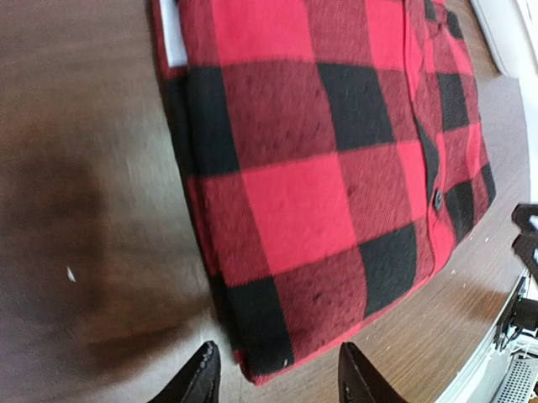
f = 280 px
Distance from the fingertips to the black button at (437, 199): 124 mm.
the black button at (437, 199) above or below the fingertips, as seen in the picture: Above.
